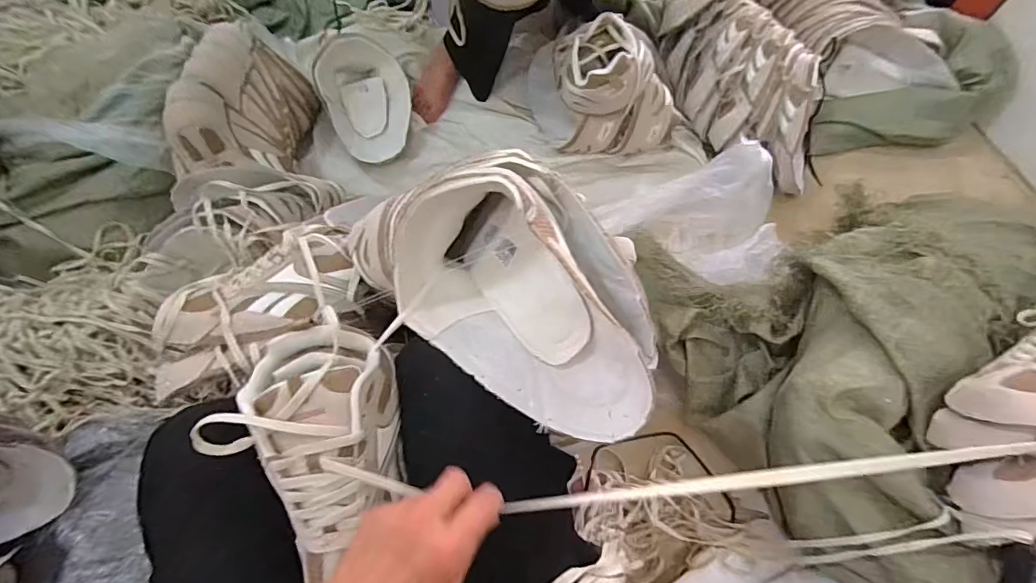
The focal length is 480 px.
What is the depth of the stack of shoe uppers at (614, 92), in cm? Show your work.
Endpoints: (612, 13), (612, 154)
Real size ≈ 25.8 cm
Size in the image = 154 − 13 = 141 px
Distance from the camera = focal length × real size ÷ size in the image = 480 × 25.8 ÷ 141 = 87.8 cm
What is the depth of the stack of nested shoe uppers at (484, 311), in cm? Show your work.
Endpoints: (400, 194), (638, 432)
Real size ≈ 26.9 cm
Size in the image = √((638 − 400)² + (432 − 194)²) = 337 px
Distance from the camera = focal length × real size ÷ size in the image = 480 × 26.9 ÷ 337 = 38.3 cm
